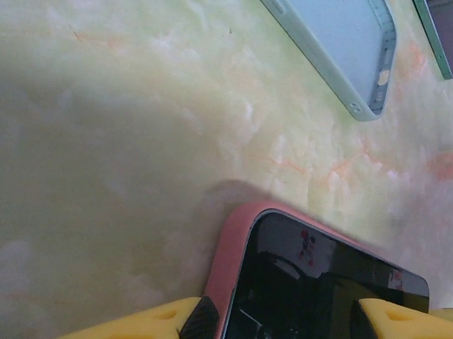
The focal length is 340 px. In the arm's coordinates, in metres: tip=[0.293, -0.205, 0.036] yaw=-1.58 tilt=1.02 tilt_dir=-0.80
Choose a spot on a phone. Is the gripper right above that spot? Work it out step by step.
Phone: pixel (288, 276)
Where the gripper would land: (252, 289)
Error right in the picture ≈ 0.016 m
Error up in the picture ≈ 0.002 m
Picture right, in the arm's axes = (cos(yaw), sin(yaw)) = (cos(-1.58), sin(-1.58)) = (-0.009, -1.000)
Picture up, in the arm's axes = (-sin(yaw), cos(yaw)) = (1.000, -0.009)
Move = error right · picture right + error up · picture up = 0.016 · (-0.009, -1.000) + 0.002 · (1.000, -0.009) = (0.002, -0.016) m
Goal = tip + move = (0.293, -0.205) + (0.002, -0.016) = (0.295, -0.221) m
Length of the move = √(0.002² + (-0.016)²) = 0.016 m
Lined up (within 0.02 m)? 0.016 < 0.02, so yes
